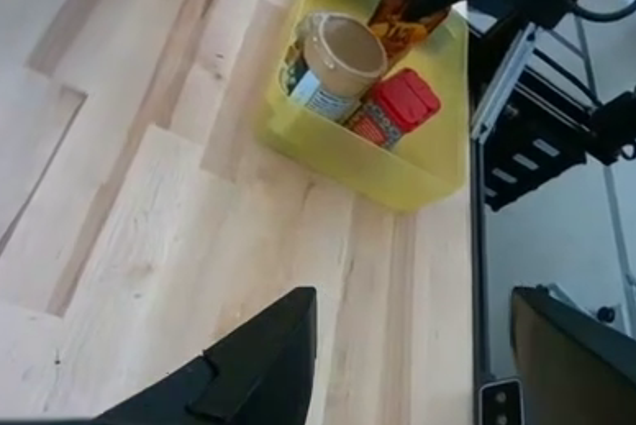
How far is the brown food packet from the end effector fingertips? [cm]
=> 40.4 cm
